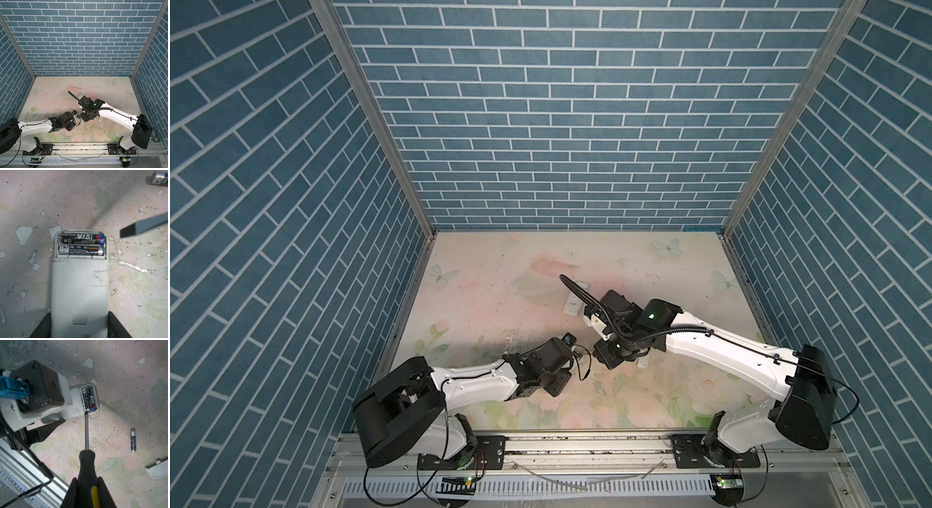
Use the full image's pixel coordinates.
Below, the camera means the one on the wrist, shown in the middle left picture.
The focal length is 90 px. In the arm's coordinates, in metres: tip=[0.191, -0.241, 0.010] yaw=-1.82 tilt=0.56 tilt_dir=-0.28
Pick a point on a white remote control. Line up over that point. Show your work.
White remote control: pixel (79, 286)
Going straight down, the gripper lands at: (77, 316)
Offset right in the picture: about 0.001 m
Offset up in the picture: about 0.028 m
Picture right, in the arm's axes = (cos(yaw), sin(yaw)) = (cos(-1.82), sin(-1.82)) = (-0.247, -0.969)
Picture up, in the arm's axes = (-sin(yaw), cos(yaw)) = (0.969, -0.247)
Move = offset right * picture right + offset up * picture up = 0.001 * (-0.247, -0.969) + 0.028 * (0.969, -0.247) = (0.027, -0.008) m
New position = tip + move = (0.191, -0.241) + (0.027, -0.008) = (0.218, -0.249) m
Length of the move = sqrt(0.027^2 + (-0.008)^2) = 0.028 m
Already lined up (within 0.02 m)? 0.028 >= 0.02, so no
